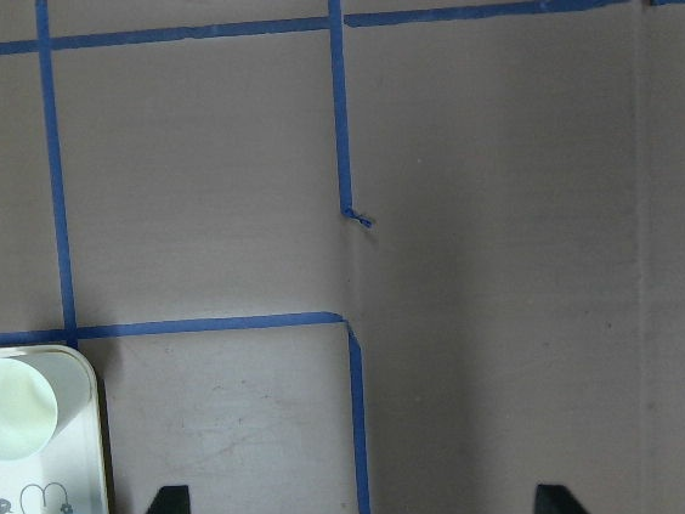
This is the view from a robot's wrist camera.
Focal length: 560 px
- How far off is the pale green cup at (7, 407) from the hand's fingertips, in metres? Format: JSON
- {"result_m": 0.419}
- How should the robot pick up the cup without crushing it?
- Grip its sides gently.
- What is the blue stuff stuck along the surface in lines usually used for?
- Tape like that is usually used for sticking things down or marking out areas.
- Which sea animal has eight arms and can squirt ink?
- An octopus
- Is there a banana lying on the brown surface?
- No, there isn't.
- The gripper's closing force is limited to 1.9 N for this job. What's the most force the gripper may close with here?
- 1.9 N
